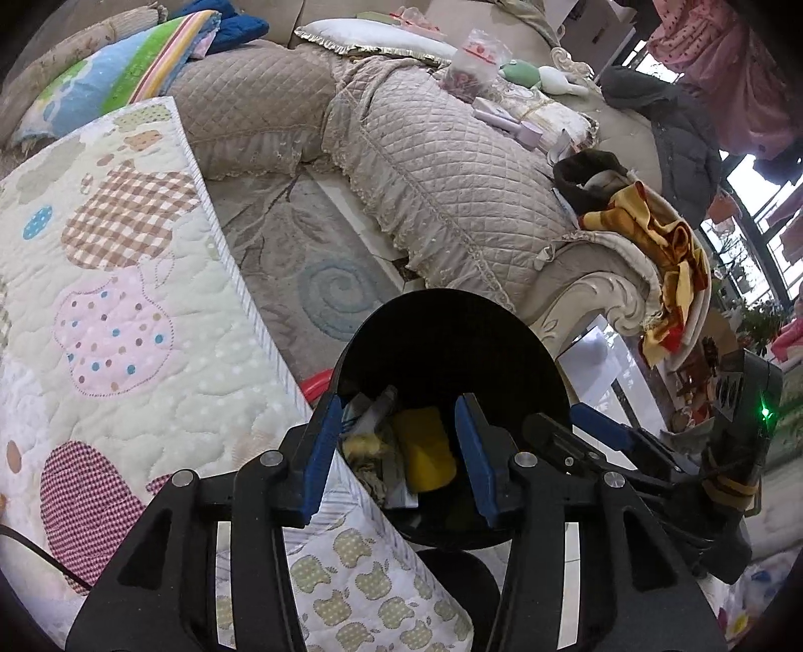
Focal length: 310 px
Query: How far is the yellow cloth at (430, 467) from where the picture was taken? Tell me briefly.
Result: Estimated at 0.314 m.
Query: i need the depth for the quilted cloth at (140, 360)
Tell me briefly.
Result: 0.126 m.
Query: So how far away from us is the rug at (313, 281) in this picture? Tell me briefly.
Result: 0.774 m or so.
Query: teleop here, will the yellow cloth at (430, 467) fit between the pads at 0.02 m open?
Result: no
